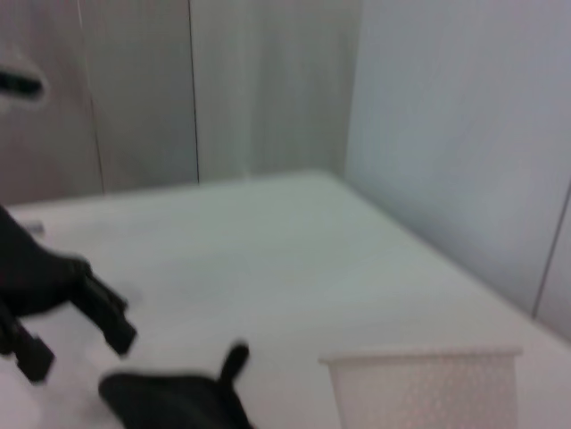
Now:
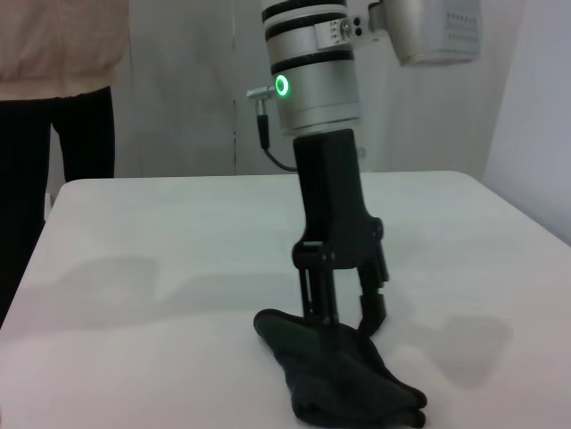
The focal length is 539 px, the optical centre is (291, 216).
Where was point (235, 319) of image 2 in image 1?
[82, 384]
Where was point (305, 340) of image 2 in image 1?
[158, 402]
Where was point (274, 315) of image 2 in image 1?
[122, 376]
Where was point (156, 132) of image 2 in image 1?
[5, 154]
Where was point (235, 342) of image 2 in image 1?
[82, 413]
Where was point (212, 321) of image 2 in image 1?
[54, 391]
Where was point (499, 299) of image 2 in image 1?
[363, 312]
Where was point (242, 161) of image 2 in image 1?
[109, 176]
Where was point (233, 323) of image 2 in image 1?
[79, 389]
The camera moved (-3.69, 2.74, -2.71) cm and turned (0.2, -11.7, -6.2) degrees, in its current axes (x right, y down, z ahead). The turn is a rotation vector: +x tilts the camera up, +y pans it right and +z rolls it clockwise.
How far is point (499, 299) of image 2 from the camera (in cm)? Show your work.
Same point in image 1: (363, 312)
Lens distortion: small
With the camera's turn undone = (363, 312) rotated by (-0.2, 11.7, 6.2) degrees = (468, 332)
Shift in y = 332 - 299 = 33 px
Pixels from centre = 332 - 216 = 116 px
Depth = (focal length * move down - pixels from centre * move ahead) / shift = (539 * 2.74 - 116 * (-2.71)) / 33 = (1476.86 - (-314.36)) / 33 = 1791.22 / 33 = 54.3 cm
